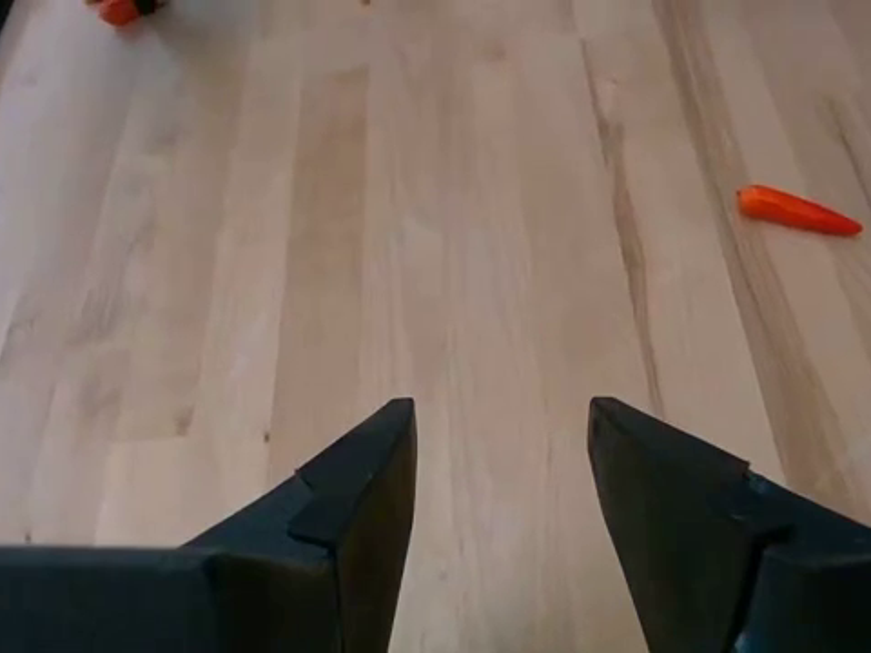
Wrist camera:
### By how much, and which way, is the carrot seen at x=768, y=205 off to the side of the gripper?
Maybe 14.3 centimetres right.

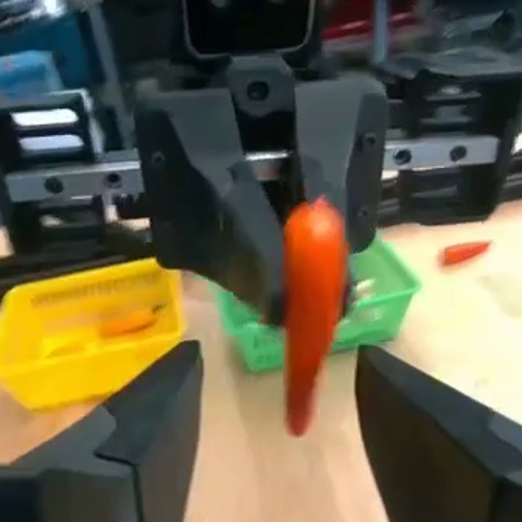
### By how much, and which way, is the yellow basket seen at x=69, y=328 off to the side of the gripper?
Maybe 16.8 centimetres left.

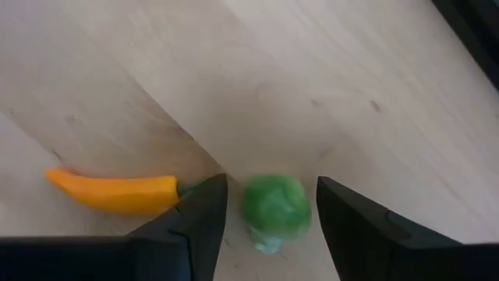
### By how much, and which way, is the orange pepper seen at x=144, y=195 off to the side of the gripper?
Maybe 5.0 centimetres left.

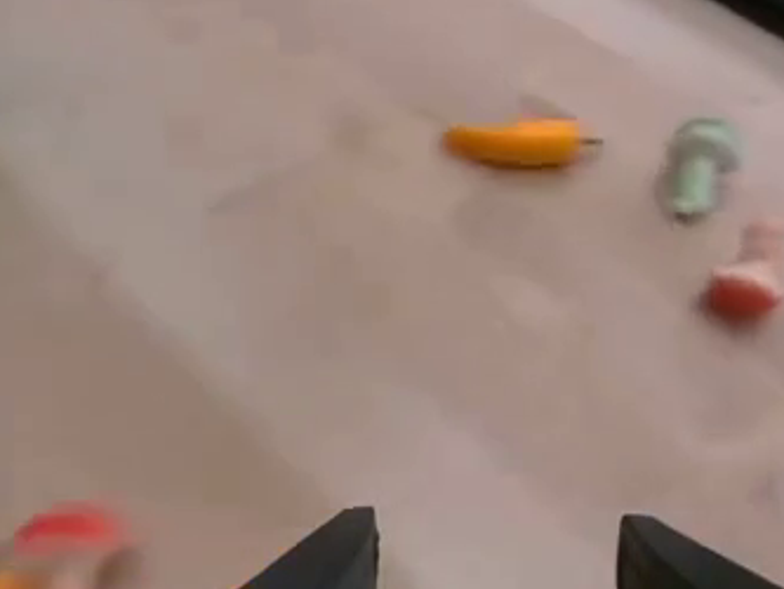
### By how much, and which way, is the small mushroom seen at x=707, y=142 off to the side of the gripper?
Maybe 9.2 centimetres right.

